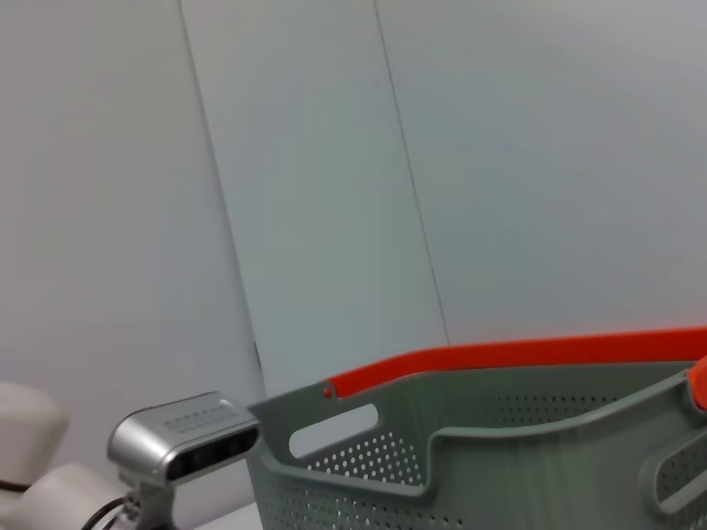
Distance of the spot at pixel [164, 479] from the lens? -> 37.7 cm
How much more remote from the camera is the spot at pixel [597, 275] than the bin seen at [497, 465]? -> 24.7 cm
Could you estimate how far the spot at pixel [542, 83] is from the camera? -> 60.0 cm
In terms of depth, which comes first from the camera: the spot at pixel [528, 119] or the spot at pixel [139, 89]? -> the spot at pixel [528, 119]
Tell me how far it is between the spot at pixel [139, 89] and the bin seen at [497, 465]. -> 81.0 cm
